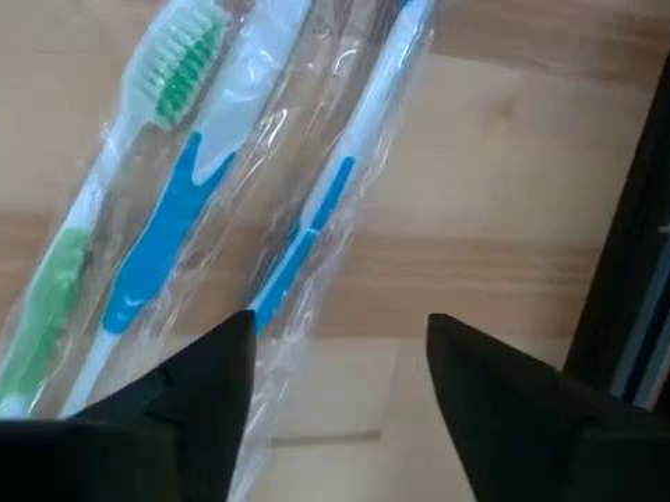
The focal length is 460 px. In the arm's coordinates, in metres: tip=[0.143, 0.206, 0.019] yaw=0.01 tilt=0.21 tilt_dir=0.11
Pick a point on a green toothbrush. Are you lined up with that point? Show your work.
Green toothbrush: pixel (49, 301)
Spot straight below the gripper: (310, 275)
Offset right in the image ~ -0.075 m
Offset up in the image ~ -0.001 m
Image right, in the arm's axes = (cos(yaw), sin(yaw)) = (cos(0.01), sin(0.01)) = (1.000, 0.010)
Image up, in the arm's axes = (-sin(yaw), cos(yaw)) = (-0.010, 1.000)
Move = offset right * image right + offset up * image up = -0.075 * (1.000, 0.010) + (-0.001) * (-0.010, 1.000) = (-0.075, -0.002) m
New position = tip + move = (0.143, 0.206) + (-0.075, -0.002) = (0.068, 0.204) m
Distance to move = sqrt((-0.075)**2 + (-0.002)**2) = 0.075 m
Lined up (within 0.02 m)? 0.075 >= 0.02, so no
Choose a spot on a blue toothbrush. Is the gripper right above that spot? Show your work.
Blue toothbrush: pixel (168, 209)
Spot straight below the gripper: (310, 275)
Offset right in the image ~ -0.041 m
Offset up in the image ~ 0.023 m
Image right, in the arm's axes = (cos(yaw), sin(yaw)) = (cos(0.01), sin(0.01)) = (1.000, 0.010)
Image up, in the arm's axes = (-sin(yaw), cos(yaw)) = (-0.010, 1.000)
Move = offset right * image right + offset up * image up = -0.041 * (1.000, 0.010) + 0.023 * (-0.010, 1.000) = (-0.041, 0.023) m
New position = tip + move = (0.143, 0.206) + (-0.041, 0.023) = (0.102, 0.229) m
Distance to move = sqrt((-0.041)**2 + 0.023**2) = 0.047 m
Lined up (within 0.02 m)? 0.047 >= 0.02, so no
